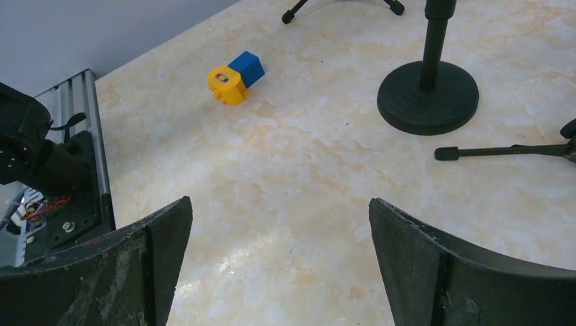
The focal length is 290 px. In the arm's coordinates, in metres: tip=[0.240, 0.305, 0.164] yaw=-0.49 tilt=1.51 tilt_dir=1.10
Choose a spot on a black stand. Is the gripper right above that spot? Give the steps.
Black stand: pixel (428, 95)
Going straight down, the gripper lands at: (322, 283)
Error right in the image ~ 0.138 m
Error up in the image ~ 0.187 m
Image right, in the arm's axes = (cos(yaw), sin(yaw)) = (cos(-0.49), sin(-0.49)) = (0.882, -0.471)
Image up, in the arm's axes = (-sin(yaw), cos(yaw)) = (0.471, 0.882)
Move = error right * image right + error up * image up = 0.138 * (0.882, -0.471) + 0.187 * (0.471, 0.882) = (0.210, 0.100) m
New position = tip + move = (0.240, 0.305) + (0.210, 0.100) = (0.450, 0.405) m
Distance to move = sqrt(0.210**2 + 0.100**2) = 0.233 m
Lined up (within 0.02 m)? 0.233 >= 0.02, so no
